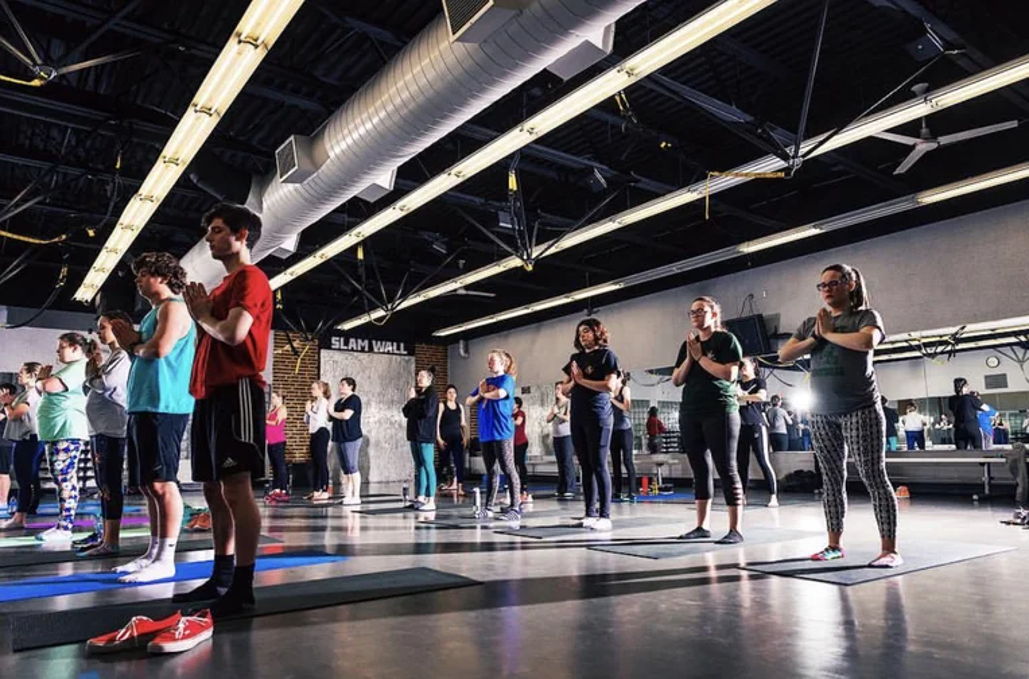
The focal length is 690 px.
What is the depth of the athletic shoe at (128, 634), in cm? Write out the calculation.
Edges: (95, 653), (178, 611)
Actual span parallel to the image plane ≈ 27.5 cm
Apparent span = √((178 - 95)² + (653 - 611)²) = 93 px
Depth = focal length × actual span / apparent span = 690 × 27.5 / 93 = 204.0 cm
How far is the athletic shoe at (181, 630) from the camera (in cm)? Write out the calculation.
Edges: (148, 651), (213, 619)
Actual span parallel to the image plane ≈ 21.1 cm
Apparent span = √((213 - 148)² + (651 - 619)²) = 72 px
Depth = focal length × actual span / apparent span = 690 × 21.1 / 72 = 202.2 cm
